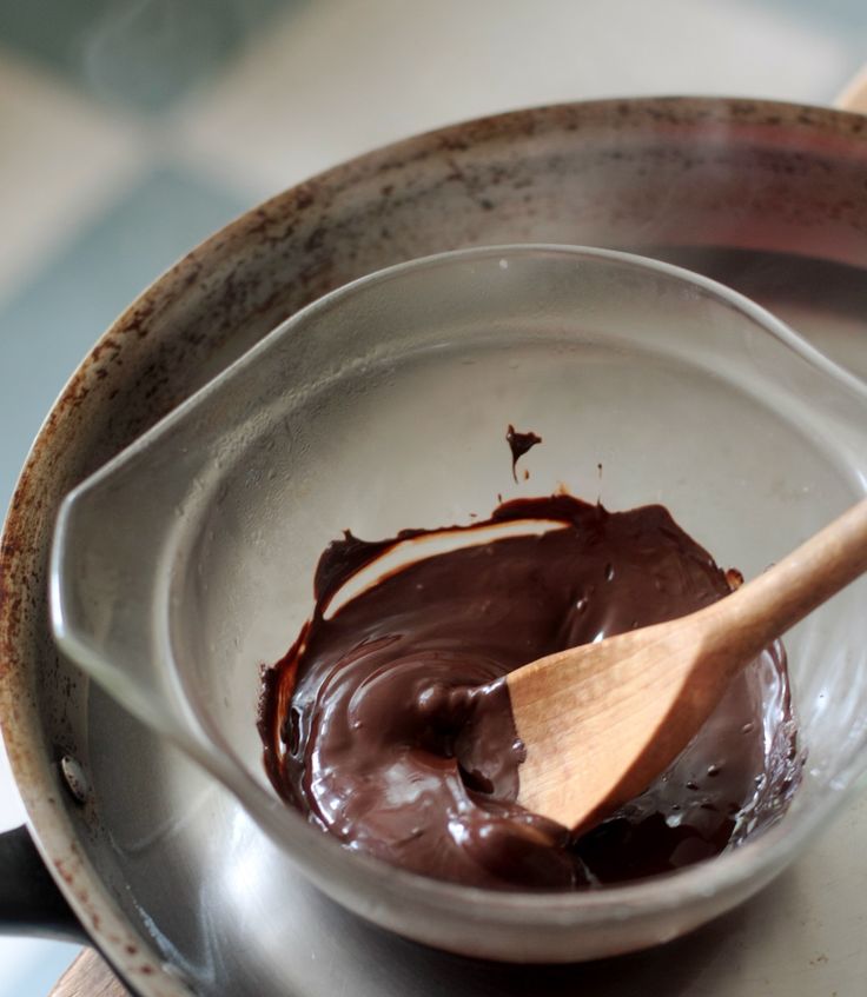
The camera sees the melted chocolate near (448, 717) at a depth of 0.47 metres.
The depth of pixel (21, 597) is 0.48 metres.
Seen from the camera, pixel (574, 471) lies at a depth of 0.51 metres.
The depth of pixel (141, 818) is 0.47 metres.
